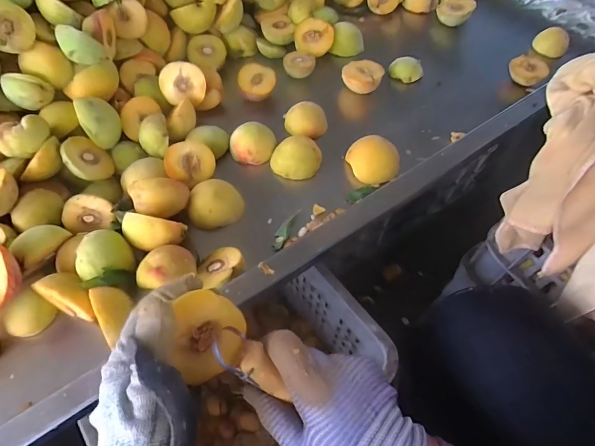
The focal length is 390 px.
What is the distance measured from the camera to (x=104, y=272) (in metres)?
0.381

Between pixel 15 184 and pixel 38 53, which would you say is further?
pixel 38 53

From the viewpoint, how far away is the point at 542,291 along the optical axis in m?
0.476

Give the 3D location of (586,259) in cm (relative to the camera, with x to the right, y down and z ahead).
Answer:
(26.4, 3.3, 35.1)

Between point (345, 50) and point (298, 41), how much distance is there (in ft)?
0.261

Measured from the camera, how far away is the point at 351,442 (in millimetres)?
248

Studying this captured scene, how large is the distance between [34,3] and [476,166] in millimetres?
854

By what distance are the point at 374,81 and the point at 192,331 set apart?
0.462 m

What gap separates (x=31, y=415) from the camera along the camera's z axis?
0.308 m

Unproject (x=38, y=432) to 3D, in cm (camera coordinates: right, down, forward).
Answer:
(-20.4, 16.5, 30.3)

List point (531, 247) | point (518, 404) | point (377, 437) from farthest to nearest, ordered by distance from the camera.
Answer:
point (531, 247)
point (518, 404)
point (377, 437)

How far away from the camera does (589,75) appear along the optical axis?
361mm

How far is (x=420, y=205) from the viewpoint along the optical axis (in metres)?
0.913

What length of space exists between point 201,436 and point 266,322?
23.3 cm

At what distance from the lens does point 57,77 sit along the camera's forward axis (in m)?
0.489

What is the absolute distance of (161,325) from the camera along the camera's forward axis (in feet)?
0.822

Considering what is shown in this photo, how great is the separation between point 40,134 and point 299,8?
0.445 metres

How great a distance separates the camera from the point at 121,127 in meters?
0.506

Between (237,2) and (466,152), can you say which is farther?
(237,2)

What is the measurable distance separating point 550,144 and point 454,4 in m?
0.478

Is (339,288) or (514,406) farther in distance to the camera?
(339,288)

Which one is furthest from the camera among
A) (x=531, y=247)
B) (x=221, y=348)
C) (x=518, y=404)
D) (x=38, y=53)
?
(x=38, y=53)

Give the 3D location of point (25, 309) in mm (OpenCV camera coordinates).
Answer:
(-271, 86, 383)
